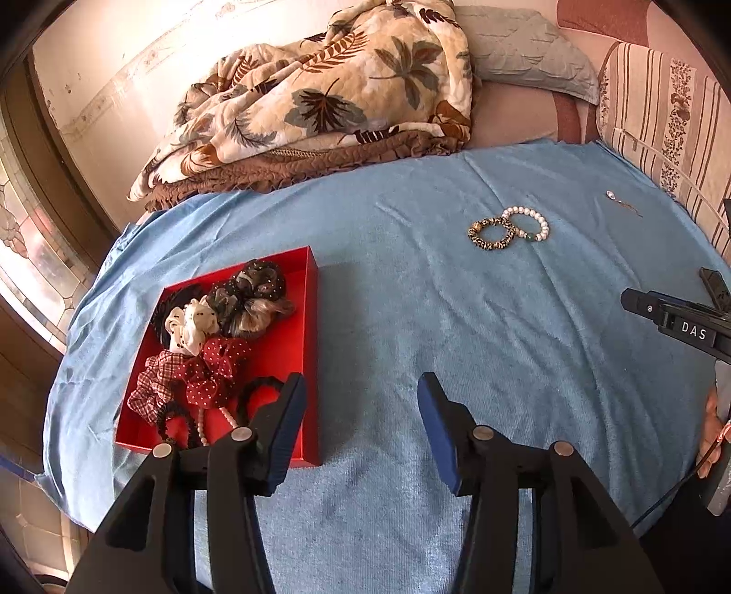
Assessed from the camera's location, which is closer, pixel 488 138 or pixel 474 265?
pixel 474 265

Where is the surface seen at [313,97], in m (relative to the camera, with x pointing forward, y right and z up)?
(0.396, -0.090, 0.376)

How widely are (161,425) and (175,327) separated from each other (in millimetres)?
108

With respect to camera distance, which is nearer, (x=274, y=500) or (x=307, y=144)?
(x=274, y=500)

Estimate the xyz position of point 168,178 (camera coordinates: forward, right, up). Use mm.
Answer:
(512, -474, 312)

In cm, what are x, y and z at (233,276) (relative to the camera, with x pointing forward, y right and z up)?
(28.3, -14.2, 3.3)

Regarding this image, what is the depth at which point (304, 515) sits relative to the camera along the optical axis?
169 millimetres

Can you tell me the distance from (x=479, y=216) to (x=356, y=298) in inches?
8.15

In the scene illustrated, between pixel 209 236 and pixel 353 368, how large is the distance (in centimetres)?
39.5

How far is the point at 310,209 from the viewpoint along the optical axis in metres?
0.44

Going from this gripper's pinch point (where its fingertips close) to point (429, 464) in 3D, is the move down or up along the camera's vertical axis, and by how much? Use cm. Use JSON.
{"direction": "down", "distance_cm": 8.2}

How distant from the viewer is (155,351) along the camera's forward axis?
0.938ft

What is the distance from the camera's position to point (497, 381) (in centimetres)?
21.1

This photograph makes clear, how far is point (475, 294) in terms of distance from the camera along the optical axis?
0.895ft

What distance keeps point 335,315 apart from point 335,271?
6.6cm

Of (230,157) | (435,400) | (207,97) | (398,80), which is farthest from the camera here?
(207,97)

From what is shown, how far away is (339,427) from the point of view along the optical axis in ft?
0.70

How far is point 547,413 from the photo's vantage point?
180 mm

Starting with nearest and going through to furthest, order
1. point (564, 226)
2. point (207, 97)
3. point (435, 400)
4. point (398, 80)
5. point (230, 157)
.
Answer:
point (435, 400) < point (564, 226) < point (398, 80) < point (230, 157) < point (207, 97)

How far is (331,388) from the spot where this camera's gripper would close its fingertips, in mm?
118

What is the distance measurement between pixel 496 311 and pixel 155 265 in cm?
56.5

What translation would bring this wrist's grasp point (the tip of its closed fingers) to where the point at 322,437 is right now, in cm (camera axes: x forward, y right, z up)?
(7.9, -3.3, -7.2)

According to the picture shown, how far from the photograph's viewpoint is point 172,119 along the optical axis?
1.790 feet

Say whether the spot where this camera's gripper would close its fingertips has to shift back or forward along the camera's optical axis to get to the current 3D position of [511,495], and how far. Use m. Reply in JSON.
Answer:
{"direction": "back", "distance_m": 0.082}

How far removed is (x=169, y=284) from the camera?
15.70 inches

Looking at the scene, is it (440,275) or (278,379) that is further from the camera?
(440,275)

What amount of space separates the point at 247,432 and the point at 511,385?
0.675 ft
